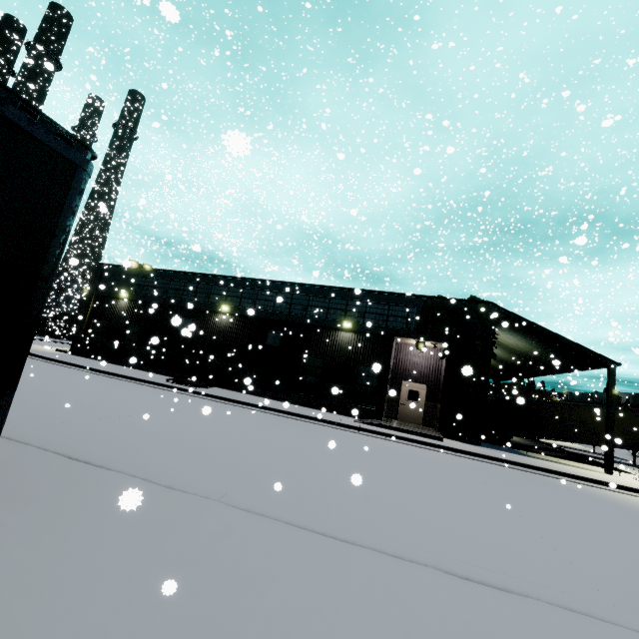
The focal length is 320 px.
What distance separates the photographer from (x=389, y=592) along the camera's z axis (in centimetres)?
324

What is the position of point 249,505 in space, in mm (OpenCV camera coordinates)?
(-1000, 2645, 4539)

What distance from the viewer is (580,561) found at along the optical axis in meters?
5.51

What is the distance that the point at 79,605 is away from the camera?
2391 mm

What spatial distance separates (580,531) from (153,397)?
15.0 metres

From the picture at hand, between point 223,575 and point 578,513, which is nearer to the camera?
point 223,575

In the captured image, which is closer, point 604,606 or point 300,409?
point 604,606

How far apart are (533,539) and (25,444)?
9270 millimetres

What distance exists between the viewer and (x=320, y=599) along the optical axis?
116 inches

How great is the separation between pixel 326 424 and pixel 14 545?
13310 mm

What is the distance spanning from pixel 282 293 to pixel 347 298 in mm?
4723

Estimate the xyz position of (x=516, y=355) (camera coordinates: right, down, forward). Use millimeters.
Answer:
(14899, 2754, 24141)

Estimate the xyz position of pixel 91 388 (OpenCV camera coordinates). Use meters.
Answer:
(-9.64, 2.93, 13.50)

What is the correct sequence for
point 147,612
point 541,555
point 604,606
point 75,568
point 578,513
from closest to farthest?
1. point 147,612
2. point 75,568
3. point 604,606
4. point 541,555
5. point 578,513

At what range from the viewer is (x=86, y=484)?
14.2 feet

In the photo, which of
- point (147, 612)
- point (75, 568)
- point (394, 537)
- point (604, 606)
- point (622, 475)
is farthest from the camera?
point (622, 475)

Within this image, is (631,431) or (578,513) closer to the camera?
(578,513)

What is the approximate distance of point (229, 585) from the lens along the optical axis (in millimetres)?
2906

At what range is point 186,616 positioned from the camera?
2473 millimetres

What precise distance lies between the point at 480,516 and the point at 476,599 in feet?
13.4

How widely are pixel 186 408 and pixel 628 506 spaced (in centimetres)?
1598

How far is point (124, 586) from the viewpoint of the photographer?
8.70ft

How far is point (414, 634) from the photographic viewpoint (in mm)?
2732
